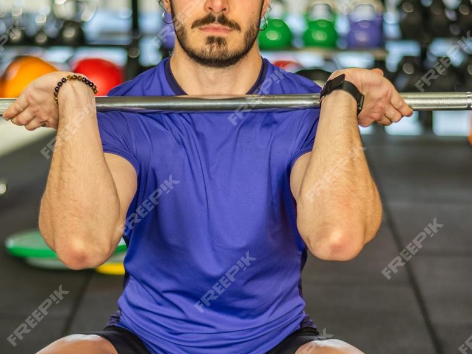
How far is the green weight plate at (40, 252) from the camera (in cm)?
343.9
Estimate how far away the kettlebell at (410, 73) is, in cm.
536.3
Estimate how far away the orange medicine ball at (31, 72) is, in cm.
524.6
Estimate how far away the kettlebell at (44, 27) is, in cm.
551.6
